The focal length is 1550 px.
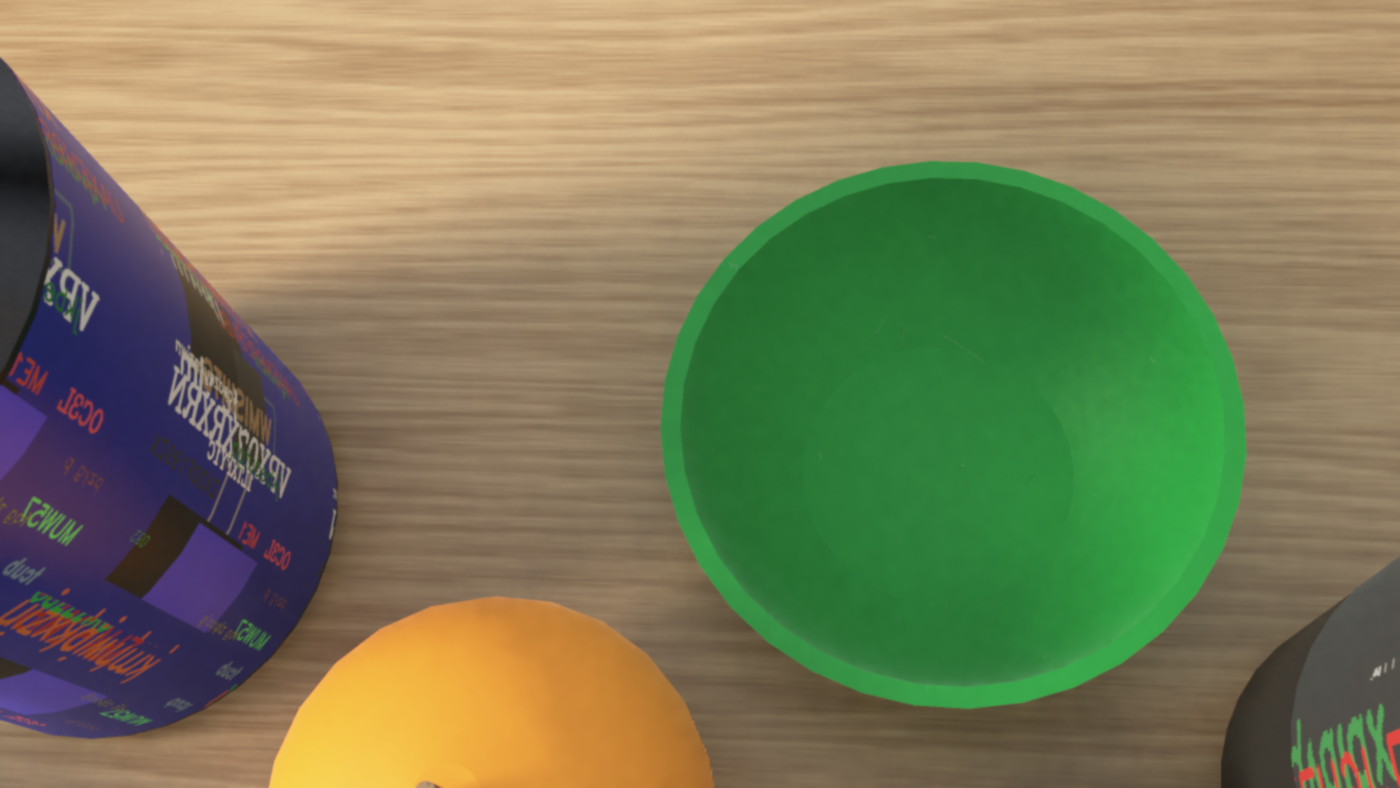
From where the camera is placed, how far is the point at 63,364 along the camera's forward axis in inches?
6.70

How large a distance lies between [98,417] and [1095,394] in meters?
0.152

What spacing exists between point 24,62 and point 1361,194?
25.1 centimetres

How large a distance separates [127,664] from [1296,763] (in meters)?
0.159

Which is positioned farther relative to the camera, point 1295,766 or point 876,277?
point 876,277

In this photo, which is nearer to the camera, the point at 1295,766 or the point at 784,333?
the point at 1295,766

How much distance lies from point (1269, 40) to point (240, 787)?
0.724 feet

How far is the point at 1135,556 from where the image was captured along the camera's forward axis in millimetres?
235

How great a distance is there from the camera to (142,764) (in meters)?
0.252

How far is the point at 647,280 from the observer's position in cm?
27.5

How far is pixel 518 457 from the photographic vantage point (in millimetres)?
265

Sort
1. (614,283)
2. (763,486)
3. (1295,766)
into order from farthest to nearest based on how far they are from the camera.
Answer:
(614,283) → (763,486) → (1295,766)

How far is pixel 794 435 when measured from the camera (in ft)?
0.841

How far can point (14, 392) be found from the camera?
16.3cm

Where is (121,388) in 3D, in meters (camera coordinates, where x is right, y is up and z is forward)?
(-0.068, 0.001, 0.183)

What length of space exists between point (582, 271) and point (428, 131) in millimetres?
42

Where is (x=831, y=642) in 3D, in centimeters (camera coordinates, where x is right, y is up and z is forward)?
(2.0, -3.7, 23.1)

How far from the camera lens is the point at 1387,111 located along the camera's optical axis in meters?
0.274

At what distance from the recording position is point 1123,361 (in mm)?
247

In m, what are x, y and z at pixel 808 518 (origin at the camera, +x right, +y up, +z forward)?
(0.018, -0.020, 0.252)

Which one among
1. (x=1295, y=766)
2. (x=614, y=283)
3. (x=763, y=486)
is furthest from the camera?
(x=614, y=283)

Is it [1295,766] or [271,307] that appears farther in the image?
[271,307]

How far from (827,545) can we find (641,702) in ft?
0.189
